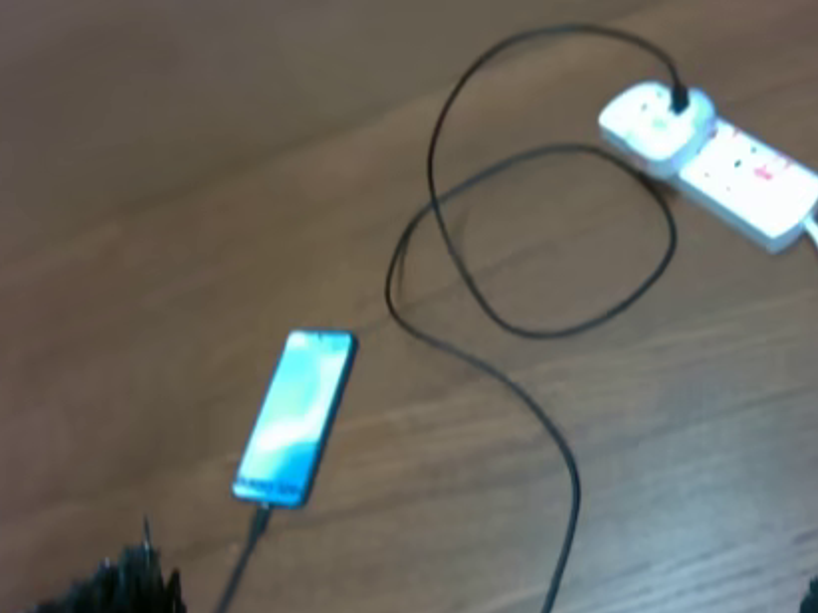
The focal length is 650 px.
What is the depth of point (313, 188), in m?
0.705
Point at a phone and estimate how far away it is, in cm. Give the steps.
Pixel: (309, 379)
Edges: (266, 502), (324, 330)
Span in the image = √((324 − 266)² + (502 − 330)²) = 182 px
Real span ≈ 15.9 cm
Distance = focal length × real span / span in the image = 650 × 15.9 / 182 = 56.8 cm
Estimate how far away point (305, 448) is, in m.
0.544
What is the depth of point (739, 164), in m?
0.505
